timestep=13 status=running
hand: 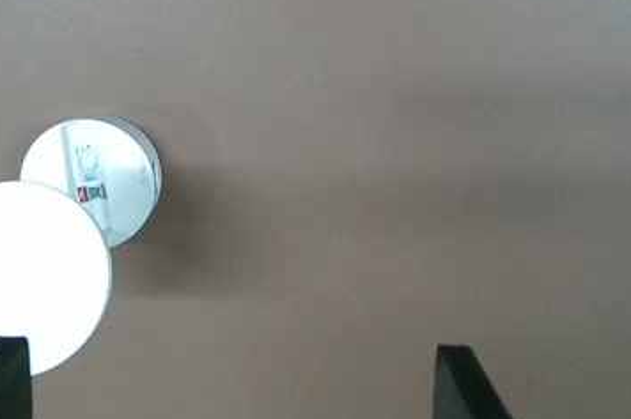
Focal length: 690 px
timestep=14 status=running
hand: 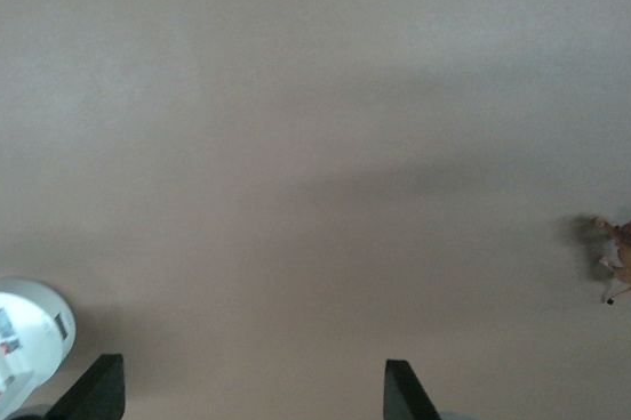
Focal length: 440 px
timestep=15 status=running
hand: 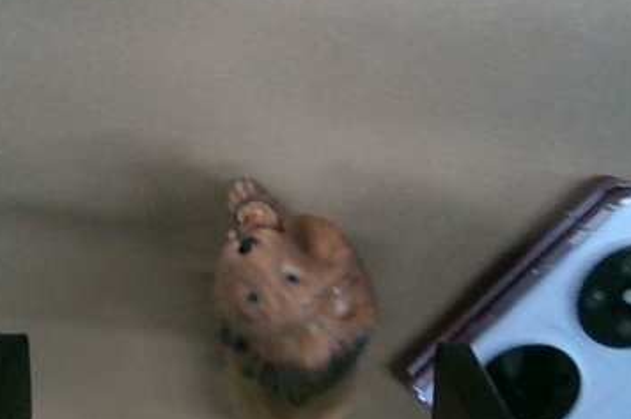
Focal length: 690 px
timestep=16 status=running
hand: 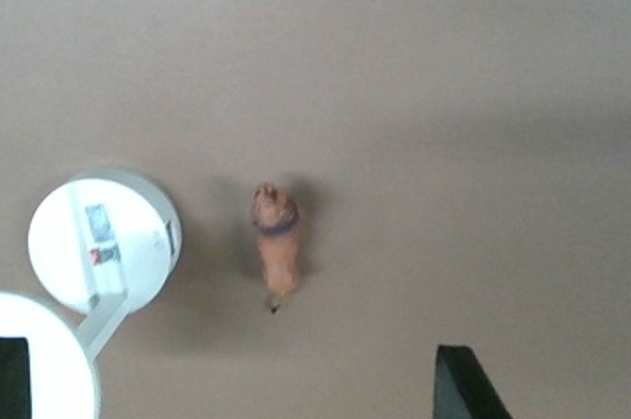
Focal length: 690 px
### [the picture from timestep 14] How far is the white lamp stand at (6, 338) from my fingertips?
406 millimetres.

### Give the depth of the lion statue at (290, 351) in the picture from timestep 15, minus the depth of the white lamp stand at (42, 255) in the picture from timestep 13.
-267 millimetres.

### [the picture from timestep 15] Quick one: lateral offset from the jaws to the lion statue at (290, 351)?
Right by 13 millimetres.

